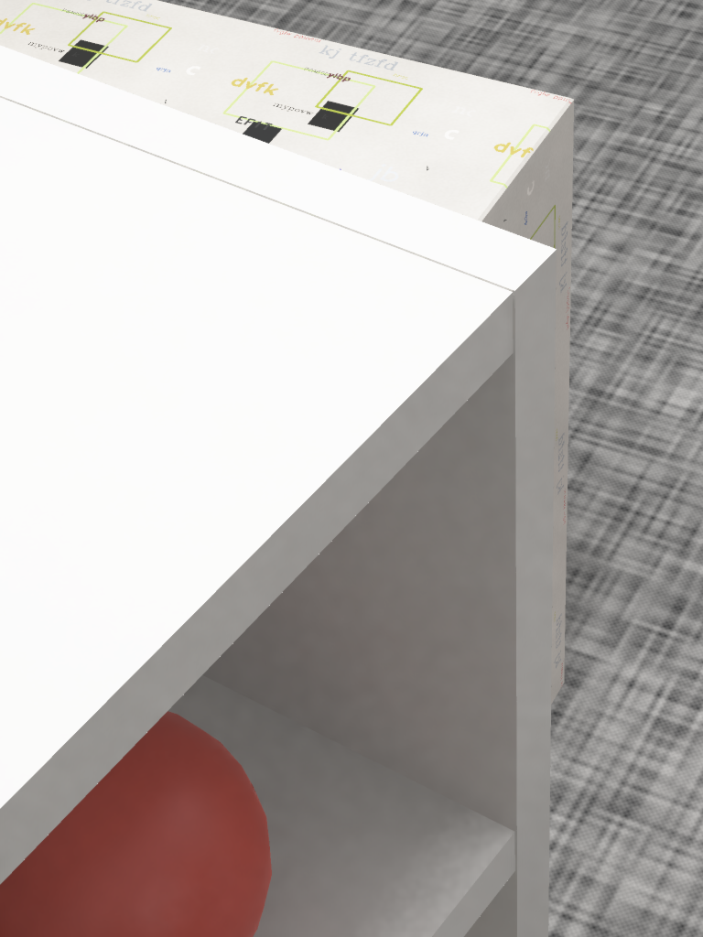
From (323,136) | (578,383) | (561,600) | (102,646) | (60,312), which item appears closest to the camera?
(102,646)

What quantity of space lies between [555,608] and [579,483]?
0.113 m

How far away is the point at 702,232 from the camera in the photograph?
3.076ft

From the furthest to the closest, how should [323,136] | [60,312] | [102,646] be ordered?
[323,136] → [60,312] → [102,646]

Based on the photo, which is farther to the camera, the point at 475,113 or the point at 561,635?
the point at 561,635

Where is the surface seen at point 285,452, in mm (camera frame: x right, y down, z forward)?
(-11, -3, 383)

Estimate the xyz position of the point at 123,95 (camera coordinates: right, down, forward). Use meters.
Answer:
(-0.045, -0.074, 0.462)

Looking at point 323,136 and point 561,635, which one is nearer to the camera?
point 323,136

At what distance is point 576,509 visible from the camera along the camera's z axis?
2.705ft

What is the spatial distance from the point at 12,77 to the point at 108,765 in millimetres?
172

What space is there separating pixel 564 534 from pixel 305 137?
0.568 feet

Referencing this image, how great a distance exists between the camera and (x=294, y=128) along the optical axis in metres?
0.606

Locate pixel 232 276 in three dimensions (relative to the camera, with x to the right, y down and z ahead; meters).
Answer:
(-0.021, -0.034, 0.418)

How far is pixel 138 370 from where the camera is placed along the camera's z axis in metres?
0.401

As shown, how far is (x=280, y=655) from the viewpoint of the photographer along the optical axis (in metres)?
0.527

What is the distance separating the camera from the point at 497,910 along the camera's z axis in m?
0.538

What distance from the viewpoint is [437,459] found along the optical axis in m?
0.452

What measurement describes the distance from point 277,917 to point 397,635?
6.6 centimetres

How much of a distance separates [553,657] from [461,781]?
9.17 inches

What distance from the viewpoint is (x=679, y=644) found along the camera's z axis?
2.541 ft

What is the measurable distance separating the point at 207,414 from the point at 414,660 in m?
0.123

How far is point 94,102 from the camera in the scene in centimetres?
46.1

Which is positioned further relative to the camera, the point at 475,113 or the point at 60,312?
the point at 475,113
